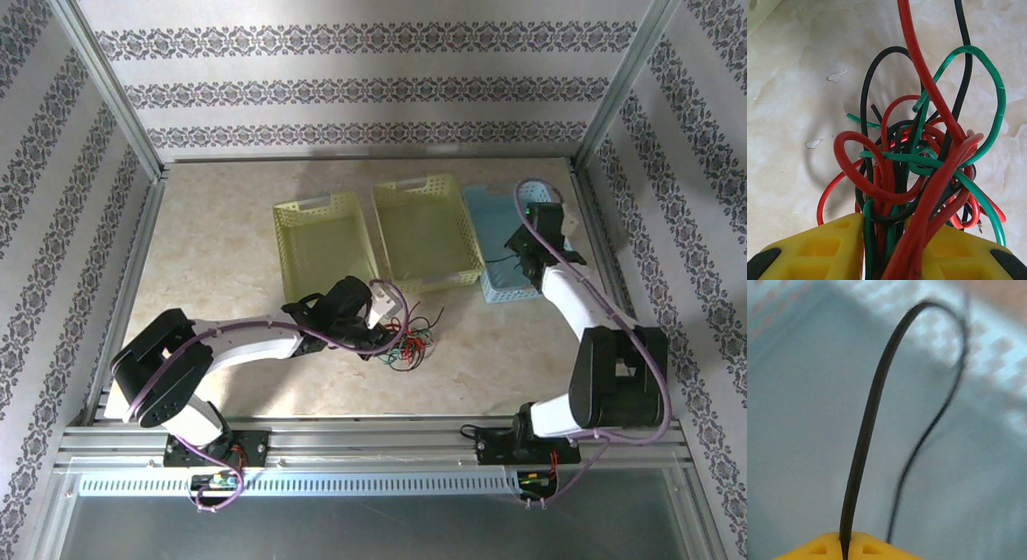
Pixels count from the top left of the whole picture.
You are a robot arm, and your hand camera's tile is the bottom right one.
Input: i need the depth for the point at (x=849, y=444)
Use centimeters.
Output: Approximately 22.3 centimeters
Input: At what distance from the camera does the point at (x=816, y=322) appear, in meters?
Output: Approximately 0.264 meters
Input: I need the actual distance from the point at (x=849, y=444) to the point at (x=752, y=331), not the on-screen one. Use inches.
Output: Approximately 4.8 inches
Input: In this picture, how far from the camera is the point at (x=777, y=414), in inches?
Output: Approximately 9.4 inches
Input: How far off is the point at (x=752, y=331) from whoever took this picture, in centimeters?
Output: Approximately 24.4 centimeters
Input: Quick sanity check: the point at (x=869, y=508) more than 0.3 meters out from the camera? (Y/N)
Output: N
